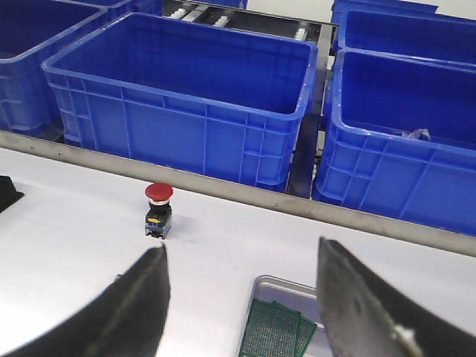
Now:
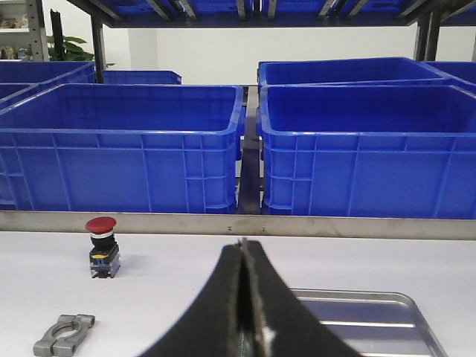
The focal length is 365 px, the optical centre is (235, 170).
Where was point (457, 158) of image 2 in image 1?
out of view
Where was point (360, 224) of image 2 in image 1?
[409, 229]
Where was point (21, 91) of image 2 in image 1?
[91, 18]
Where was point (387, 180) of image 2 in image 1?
[451, 195]
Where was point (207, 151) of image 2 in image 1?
[270, 132]
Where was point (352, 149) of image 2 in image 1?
[423, 158]
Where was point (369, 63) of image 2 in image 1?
[466, 29]
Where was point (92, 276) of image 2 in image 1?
[146, 233]
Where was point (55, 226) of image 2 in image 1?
[115, 168]
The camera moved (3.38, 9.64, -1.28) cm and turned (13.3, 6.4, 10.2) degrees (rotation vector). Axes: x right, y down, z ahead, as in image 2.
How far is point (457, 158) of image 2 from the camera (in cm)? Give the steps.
In image 1: out of view, so can't triangulate
Estimated depth ~ 54.0 cm
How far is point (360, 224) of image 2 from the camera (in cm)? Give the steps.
In image 1: (409, 229)
Lens distortion: small
Corrected for the turn = (409, 229) rotated by (-13.3, -6.4, -10.2) degrees = (385, 286)
Shift in y = 286 - 224 = 62 px
Pixels from centre = 286 - 170 = 116 px
Depth = (focal length * move down - pixels from centre * move ahead) / shift = (365 * 9.64 - 116 * (-1.28)) / 62 = (3518.6 - (-148.48)) / 62 = 3667.08 / 62 = 59.1 cm
